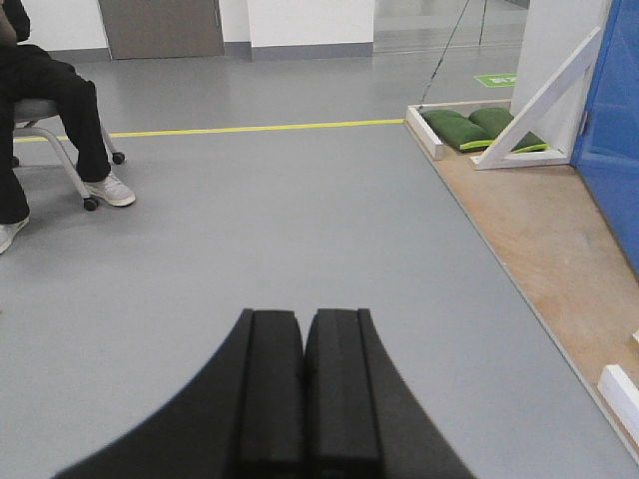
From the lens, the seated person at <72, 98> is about 1.77 m away.
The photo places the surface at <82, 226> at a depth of 1.89 m.
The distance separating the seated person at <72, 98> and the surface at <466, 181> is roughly 1.55 m.
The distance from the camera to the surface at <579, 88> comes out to 2.01 m.
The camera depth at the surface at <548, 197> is 1.92 m.
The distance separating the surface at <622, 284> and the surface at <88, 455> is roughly 1.48 m.
